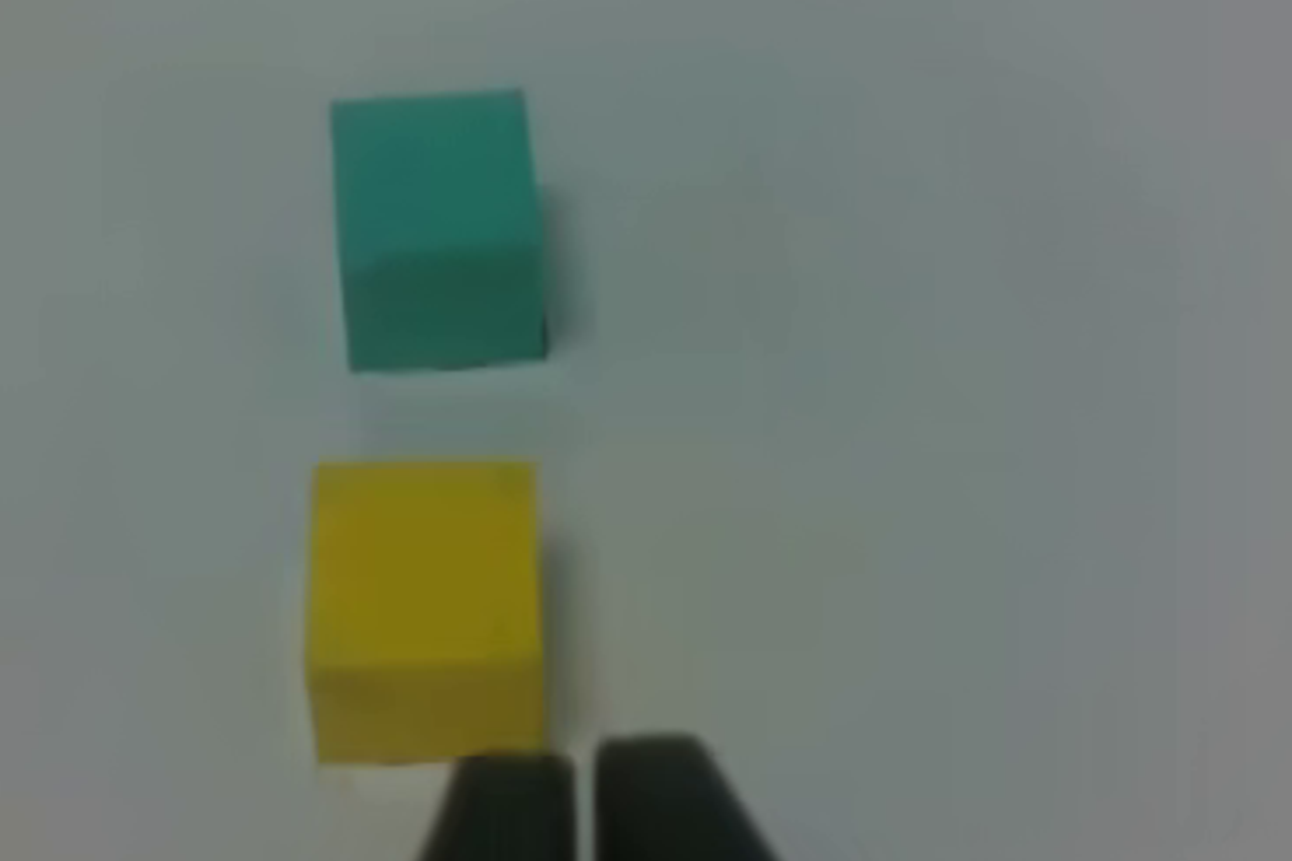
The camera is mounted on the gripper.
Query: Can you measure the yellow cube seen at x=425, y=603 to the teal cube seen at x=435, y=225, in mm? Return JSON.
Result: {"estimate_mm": 84}
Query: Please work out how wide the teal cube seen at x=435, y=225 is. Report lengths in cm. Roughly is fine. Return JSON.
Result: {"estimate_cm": 4}
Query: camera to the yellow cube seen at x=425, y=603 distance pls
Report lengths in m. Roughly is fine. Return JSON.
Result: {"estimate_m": 0.36}
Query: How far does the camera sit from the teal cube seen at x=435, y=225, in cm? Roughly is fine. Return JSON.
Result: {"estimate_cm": 41}
